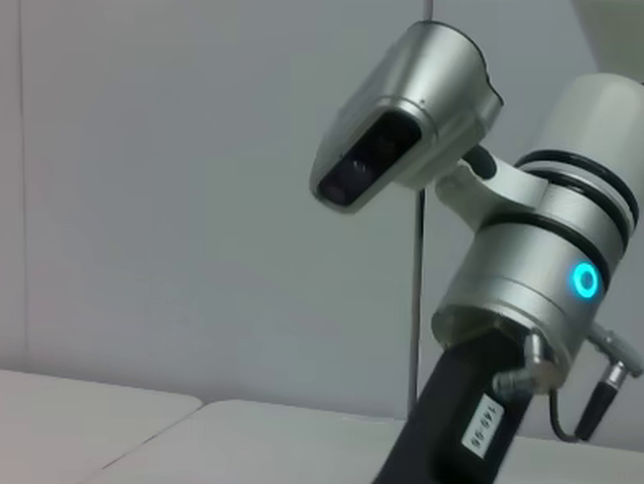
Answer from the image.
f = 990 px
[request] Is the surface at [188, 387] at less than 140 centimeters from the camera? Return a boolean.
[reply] true
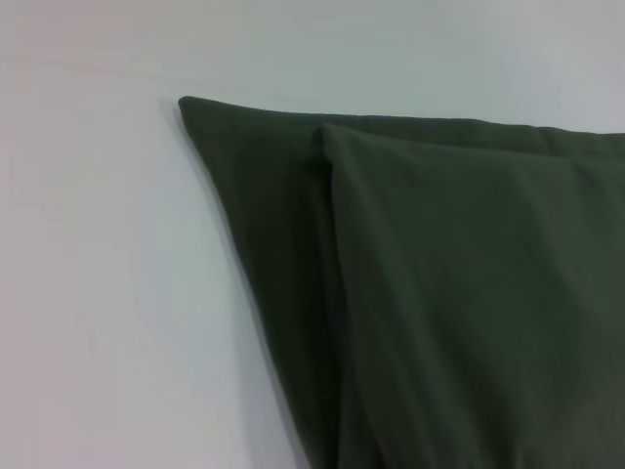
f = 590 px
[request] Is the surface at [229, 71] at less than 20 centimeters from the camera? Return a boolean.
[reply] false
